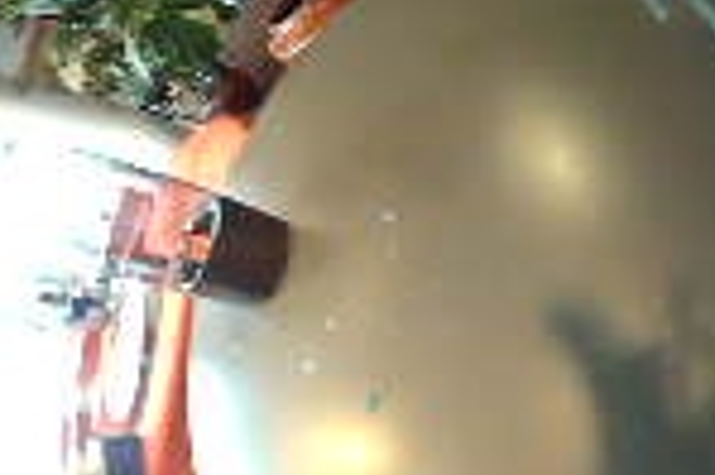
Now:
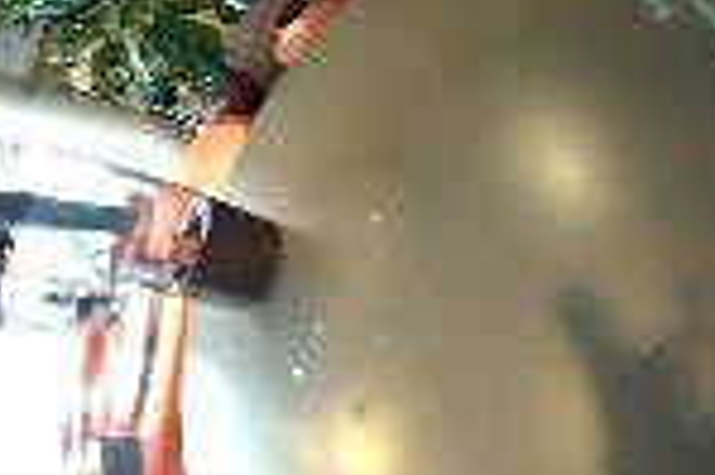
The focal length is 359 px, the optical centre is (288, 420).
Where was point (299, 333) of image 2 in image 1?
[310, 329]
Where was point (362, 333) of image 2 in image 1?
[370, 329]
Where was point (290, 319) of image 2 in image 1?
[299, 315]
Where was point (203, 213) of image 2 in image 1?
[215, 210]
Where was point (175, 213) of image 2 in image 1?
[171, 210]
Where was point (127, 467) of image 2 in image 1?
[130, 465]
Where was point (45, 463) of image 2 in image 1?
[45, 463]
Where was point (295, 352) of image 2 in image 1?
[305, 348]
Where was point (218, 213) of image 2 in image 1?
[226, 210]
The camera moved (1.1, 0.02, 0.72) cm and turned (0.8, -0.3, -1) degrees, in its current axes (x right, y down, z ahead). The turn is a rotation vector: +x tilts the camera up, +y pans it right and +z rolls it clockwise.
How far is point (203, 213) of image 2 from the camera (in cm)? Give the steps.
Same point in image 1: (215, 210)
Lens distortion: too large to triangulate
Depth ~ 32.4 cm
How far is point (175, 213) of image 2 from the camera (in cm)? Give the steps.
Same point in image 1: (171, 210)
Lens distortion: too large to triangulate
Depth ~ 31.1 cm
